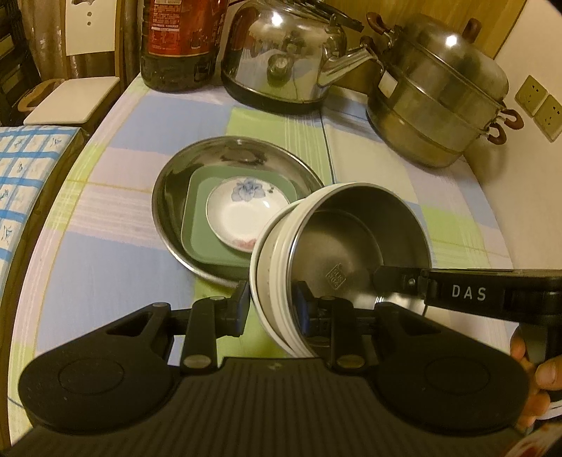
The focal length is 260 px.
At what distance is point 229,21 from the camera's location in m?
0.39

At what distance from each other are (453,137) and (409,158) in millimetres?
109

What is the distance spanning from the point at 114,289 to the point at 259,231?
0.18 metres

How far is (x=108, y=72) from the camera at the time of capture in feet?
3.73

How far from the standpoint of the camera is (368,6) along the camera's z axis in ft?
1.33

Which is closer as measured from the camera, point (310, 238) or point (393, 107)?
point (310, 238)

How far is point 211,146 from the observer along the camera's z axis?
330 mm

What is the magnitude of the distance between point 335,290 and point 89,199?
30.8 centimetres

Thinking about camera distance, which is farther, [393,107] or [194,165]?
[393,107]

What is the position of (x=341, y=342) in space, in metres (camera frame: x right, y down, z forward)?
(0.020, 0.035, 0.070)

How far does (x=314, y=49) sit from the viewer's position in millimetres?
372

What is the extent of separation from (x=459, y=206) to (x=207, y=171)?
0.50 metres

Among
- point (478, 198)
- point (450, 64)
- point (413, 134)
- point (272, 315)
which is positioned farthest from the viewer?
point (478, 198)

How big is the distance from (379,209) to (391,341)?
0.11 meters

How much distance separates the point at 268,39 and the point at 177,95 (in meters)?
0.20

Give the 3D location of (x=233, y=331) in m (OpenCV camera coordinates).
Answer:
(-0.016, 0.042, 0.095)

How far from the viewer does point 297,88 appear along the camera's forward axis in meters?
0.43

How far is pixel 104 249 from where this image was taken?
0.25 metres

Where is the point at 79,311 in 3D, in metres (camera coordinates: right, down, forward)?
(-0.204, 0.092, 0.207)

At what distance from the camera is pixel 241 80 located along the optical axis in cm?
42.6

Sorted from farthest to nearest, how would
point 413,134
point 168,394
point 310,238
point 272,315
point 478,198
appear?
point 478,198, point 413,134, point 310,238, point 272,315, point 168,394

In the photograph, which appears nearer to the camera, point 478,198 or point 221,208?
point 221,208

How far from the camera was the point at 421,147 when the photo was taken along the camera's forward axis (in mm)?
443
